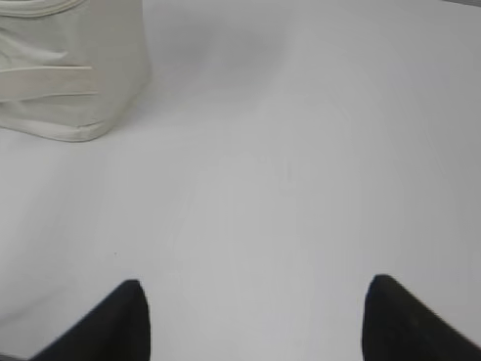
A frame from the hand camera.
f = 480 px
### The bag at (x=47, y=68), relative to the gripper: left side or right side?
Should be left.

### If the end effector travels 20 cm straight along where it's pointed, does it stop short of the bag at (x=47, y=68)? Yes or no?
Yes.

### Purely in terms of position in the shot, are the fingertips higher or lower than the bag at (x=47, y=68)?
The fingertips are lower in the shot.

